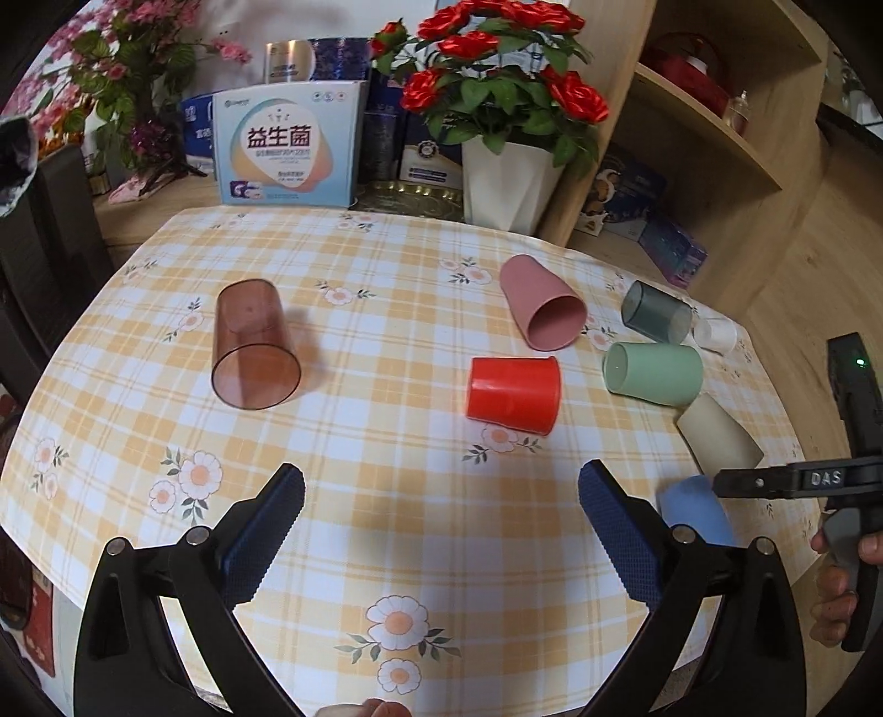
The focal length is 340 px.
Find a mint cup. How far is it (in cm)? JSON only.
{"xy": [663, 374], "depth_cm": 29.7}
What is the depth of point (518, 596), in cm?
19.1
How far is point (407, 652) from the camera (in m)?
0.16
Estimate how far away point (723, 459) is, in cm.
24.7
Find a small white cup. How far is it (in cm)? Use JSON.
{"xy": [716, 335], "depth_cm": 42.2}
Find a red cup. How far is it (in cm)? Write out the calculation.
Pixel: (516, 394)
Edge pixels: (468, 385), (560, 397)
Size in the image = √((560 − 468)² + (397 − 385)²) = 93 px
True size ≈ 6.9 cm
Distance from the camera = focal length × true size / size in the image = 340 × 6.9 / 93 = 25.2 cm
